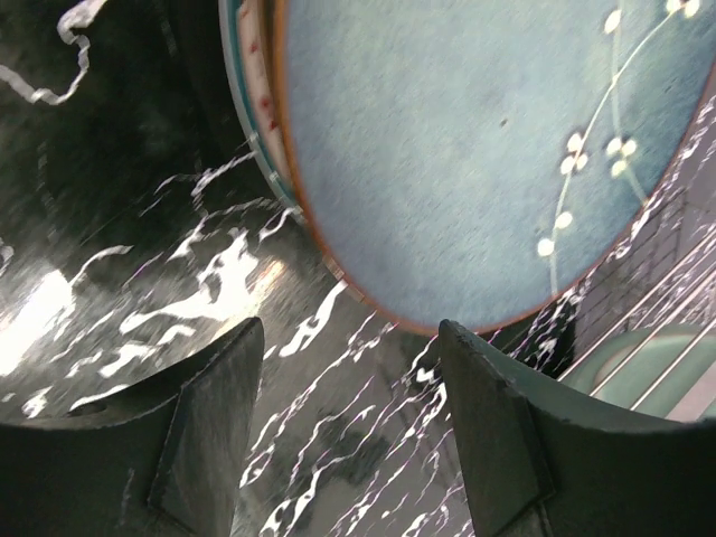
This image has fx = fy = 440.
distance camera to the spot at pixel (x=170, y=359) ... 182 millimeters
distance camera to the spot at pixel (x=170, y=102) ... 143 millimeters
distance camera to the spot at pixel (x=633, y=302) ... 456 millimeters
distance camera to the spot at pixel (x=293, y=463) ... 254 millimeters
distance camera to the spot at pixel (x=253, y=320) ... 139 millimeters
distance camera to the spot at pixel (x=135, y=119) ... 140 millimeters
